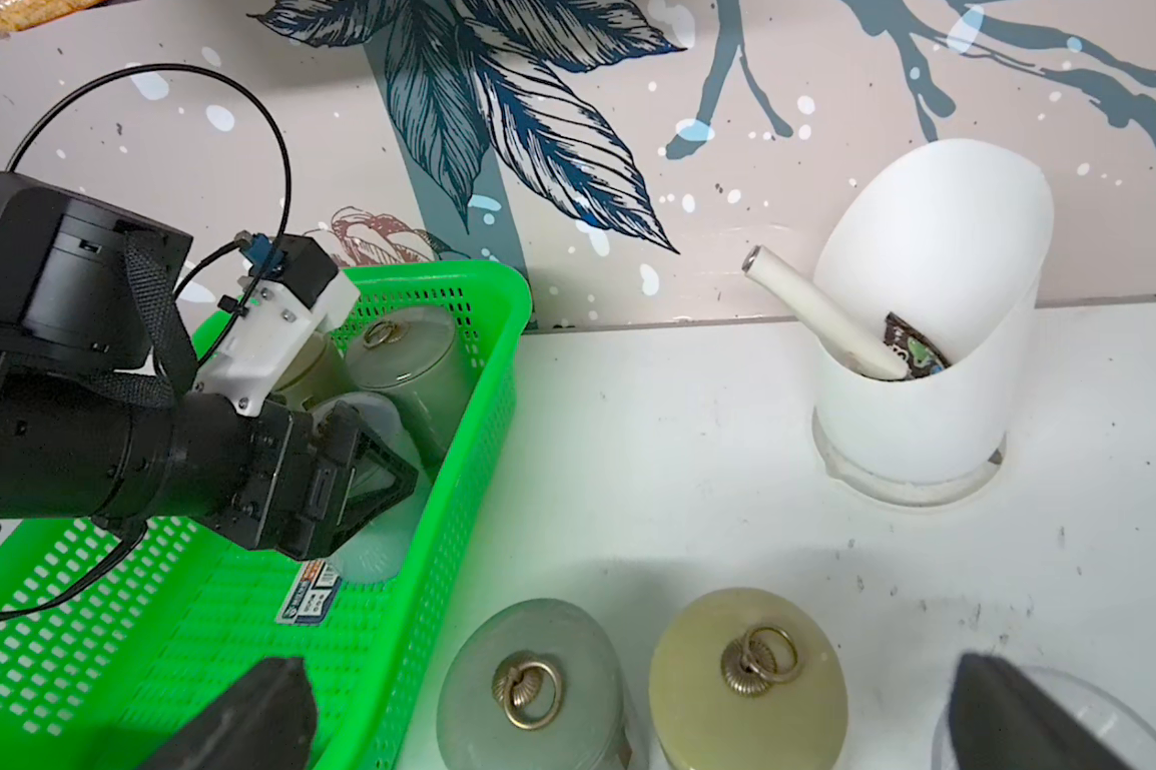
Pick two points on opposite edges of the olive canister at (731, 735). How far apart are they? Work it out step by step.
Actual size ≈ 7.3 cm
Edges: (667, 758), (846, 696)
Size in pixels = √((846 − 667)² + (758 − 696)²) = 189 px
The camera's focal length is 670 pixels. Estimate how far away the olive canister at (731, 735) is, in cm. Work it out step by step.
Distance from the camera = focal length × actual size ÷ size in pixels = 670 × 7.3 ÷ 189 = 25.9 cm
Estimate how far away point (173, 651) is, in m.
0.425
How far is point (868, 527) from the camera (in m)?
0.411
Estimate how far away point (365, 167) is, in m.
0.595
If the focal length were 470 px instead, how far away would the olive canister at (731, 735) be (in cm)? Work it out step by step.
Distance from the camera = focal length × actual size ÷ size in pixels = 470 × 7.3 ÷ 189 = 18.2 cm
